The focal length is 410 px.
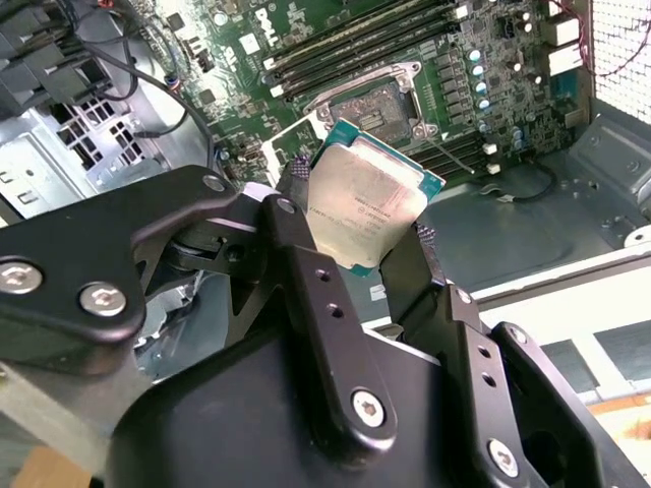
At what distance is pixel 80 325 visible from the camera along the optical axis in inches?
2.25

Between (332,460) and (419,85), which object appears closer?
(332,460)

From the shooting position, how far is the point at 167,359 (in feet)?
1.139

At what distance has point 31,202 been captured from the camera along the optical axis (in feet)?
1.000

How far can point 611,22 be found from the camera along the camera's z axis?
254 mm

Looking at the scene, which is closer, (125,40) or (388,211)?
(388,211)

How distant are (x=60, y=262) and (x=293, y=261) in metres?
0.043

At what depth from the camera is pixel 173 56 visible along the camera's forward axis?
0.321 metres

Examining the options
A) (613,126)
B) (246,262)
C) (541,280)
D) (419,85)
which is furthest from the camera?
(419,85)

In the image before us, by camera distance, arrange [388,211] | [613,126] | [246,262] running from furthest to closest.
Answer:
1. [613,126]
2. [388,211]
3. [246,262]

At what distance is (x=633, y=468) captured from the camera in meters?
0.083

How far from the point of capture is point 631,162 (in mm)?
256

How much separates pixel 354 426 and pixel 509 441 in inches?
1.30

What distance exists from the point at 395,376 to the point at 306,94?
0.297 metres

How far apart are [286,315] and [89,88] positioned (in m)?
0.262

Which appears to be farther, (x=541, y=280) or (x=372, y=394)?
(x=541, y=280)

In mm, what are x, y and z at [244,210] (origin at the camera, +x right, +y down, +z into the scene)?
(-22, -8, 110)

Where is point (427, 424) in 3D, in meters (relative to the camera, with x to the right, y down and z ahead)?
(0.019, 0.034, 0.075)

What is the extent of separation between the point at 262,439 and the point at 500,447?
0.041m

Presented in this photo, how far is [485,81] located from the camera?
1.080 feet

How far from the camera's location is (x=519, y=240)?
0.298 m

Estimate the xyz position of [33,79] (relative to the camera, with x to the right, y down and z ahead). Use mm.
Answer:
(-189, -105, 259)
